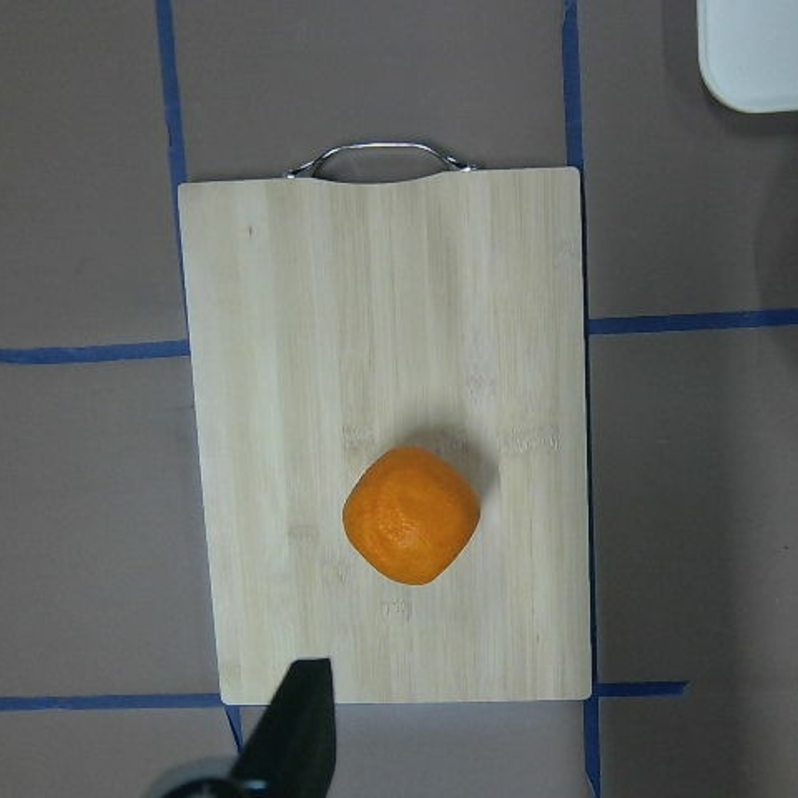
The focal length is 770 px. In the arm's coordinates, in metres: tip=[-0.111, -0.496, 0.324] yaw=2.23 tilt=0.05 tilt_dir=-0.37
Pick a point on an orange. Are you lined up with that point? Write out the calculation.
Orange: at (411, 517)
Where the gripper would land: (542, 430)
Gap right in the image ~ -0.072 m
Gap up in the image ~ -0.038 m
Image right, in the arm's axes = (cos(yaw), sin(yaw)) = (cos(2.23), sin(2.23)) = (-0.612, 0.790)
Image up, in the arm's axes = (-sin(yaw), cos(yaw)) = (-0.790, -0.612)
Move = gap right * image right + gap up * image up = -0.072 * (-0.612, 0.790) + (-0.038) * (-0.790, -0.612) = (0.074, -0.034) m
Target = tip + move = (-0.111, -0.496) + (0.074, -0.034) = (-0.037, -0.530) m
Length of the move = sqrt(0.074**2 + (-0.034)**2) = 0.081 m
Lined up (within 0.02 m)? 0.081 >= 0.02, so no
